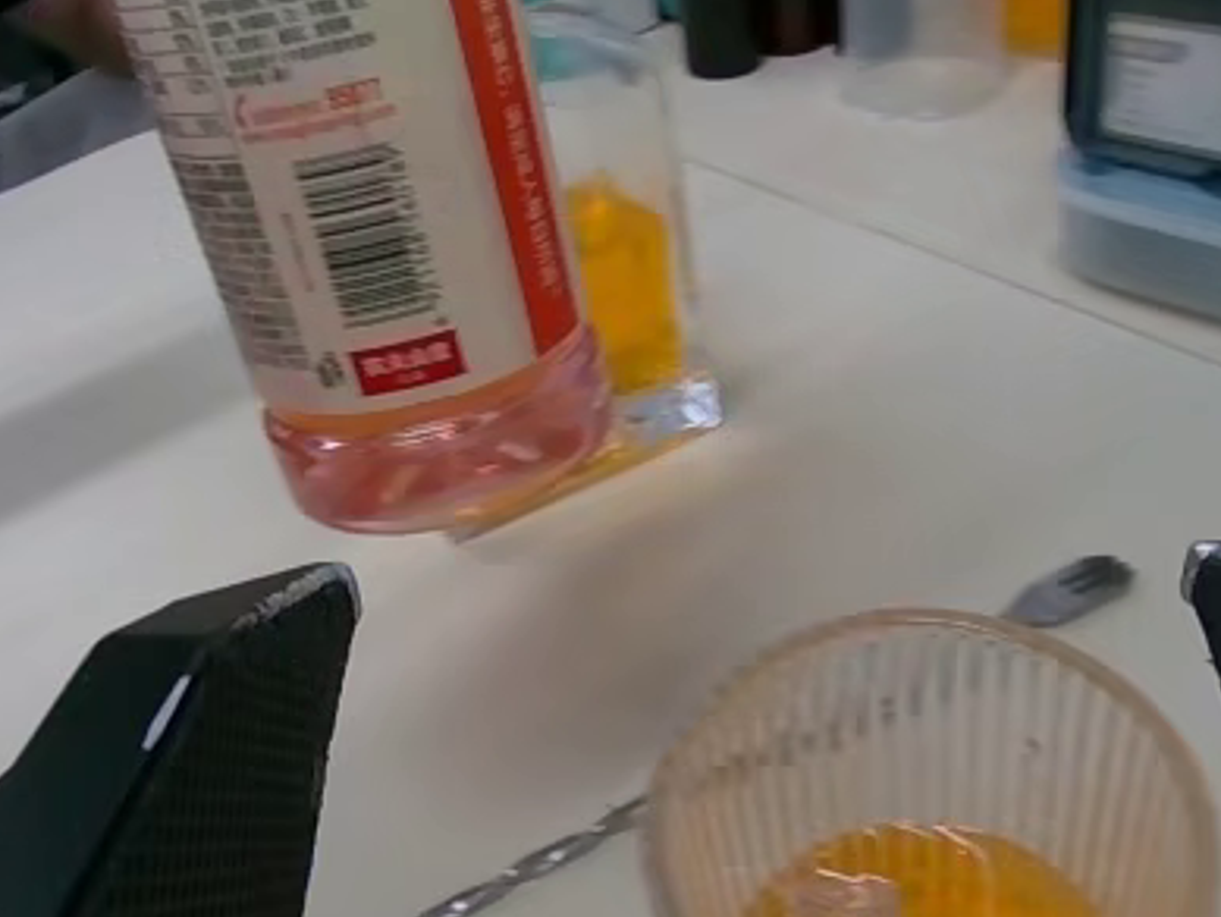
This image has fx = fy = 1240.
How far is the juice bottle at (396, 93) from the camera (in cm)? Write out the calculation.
Physical size ≈ 6.2 cm
Edges: (175, 169), (525, 49)
Size in pixels = √((525 − 175)² + (169 − 49)²) = 370 px
Depth = focal length × physical size / size in pixels = 1240 × 6.2 / 370 = 20.8 cm
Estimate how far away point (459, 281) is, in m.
0.217
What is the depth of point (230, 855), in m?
0.073
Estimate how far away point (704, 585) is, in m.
0.319
